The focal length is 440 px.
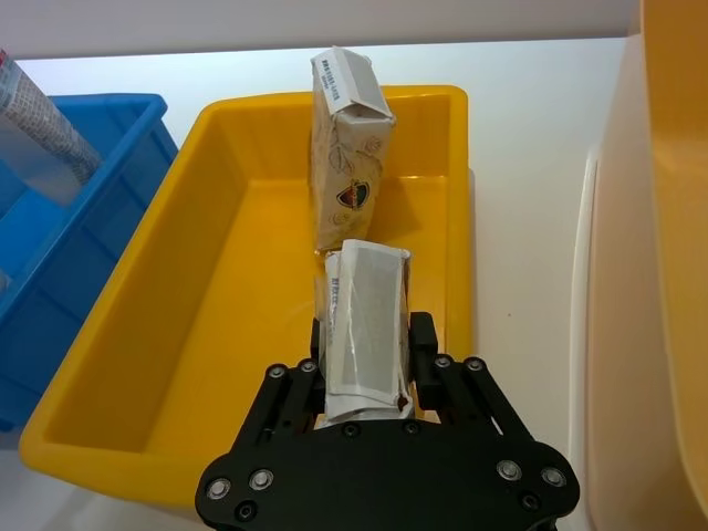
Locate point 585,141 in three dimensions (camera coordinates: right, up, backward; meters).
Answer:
(0.173, 0.093, -0.325)

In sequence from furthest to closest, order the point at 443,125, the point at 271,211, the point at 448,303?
the point at 271,211
the point at 443,125
the point at 448,303

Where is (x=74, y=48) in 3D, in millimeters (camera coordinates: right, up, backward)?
(-352, 272, -539)

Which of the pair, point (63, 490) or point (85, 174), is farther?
point (85, 174)

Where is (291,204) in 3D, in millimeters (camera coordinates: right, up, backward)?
(-49, 46, -330)

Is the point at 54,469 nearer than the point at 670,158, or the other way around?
the point at 54,469

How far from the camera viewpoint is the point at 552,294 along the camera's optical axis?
257 millimetres

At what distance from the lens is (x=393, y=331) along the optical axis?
0.149 metres

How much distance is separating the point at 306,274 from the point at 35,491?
192 mm

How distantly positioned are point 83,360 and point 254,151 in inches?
7.41

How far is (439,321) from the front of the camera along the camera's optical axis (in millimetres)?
254

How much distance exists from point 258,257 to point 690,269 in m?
0.269

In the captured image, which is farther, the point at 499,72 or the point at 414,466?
the point at 499,72

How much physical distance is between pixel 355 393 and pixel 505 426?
4.6cm

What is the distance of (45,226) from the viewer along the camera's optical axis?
0.357m

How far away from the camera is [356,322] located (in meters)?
0.148

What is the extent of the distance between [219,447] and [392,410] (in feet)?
0.451

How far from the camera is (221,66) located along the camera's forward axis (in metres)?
0.476

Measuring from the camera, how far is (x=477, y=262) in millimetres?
277

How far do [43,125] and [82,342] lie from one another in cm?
16.6

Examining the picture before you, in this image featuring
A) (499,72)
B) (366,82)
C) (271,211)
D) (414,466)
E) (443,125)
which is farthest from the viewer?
(499,72)

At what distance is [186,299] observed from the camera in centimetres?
27.3

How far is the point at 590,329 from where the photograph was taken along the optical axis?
0.782 ft
